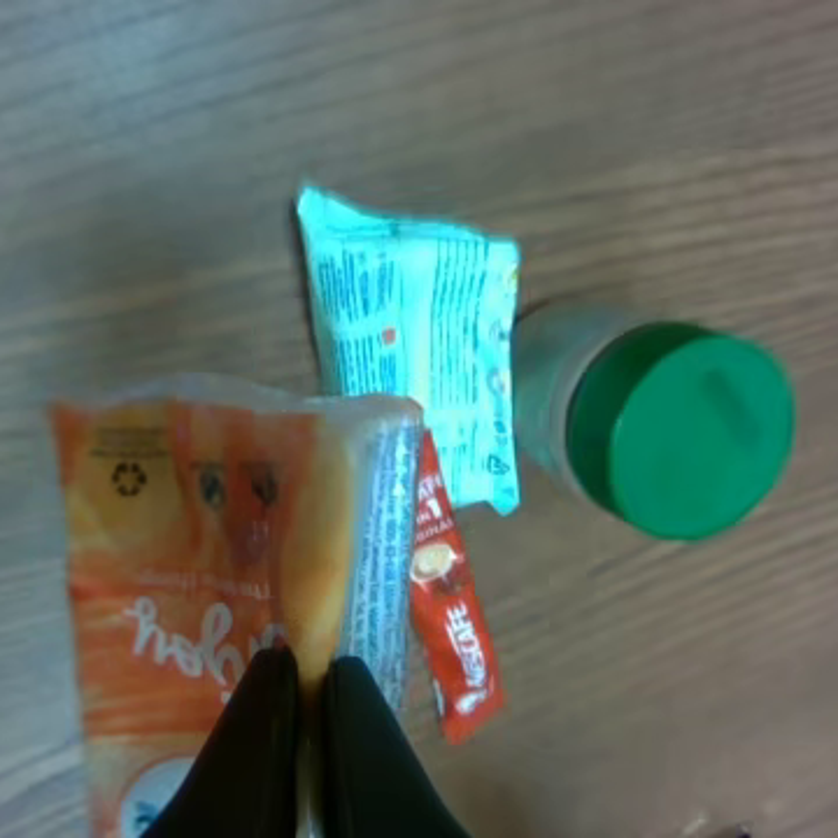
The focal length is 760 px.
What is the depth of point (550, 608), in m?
0.340
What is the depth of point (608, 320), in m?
0.256
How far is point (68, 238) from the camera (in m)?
0.249
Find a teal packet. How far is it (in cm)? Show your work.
Location: (410, 278)
Edges: (317, 350), (508, 350)
Span in the image = 508 − 317 = 191 px
True span ≈ 6.8 cm
Depth = focal length × true span ÷ span in the image = 760 × 6.8 ÷ 191 = 27.1 cm
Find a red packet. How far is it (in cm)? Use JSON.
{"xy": [443, 585], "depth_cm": 30.4}
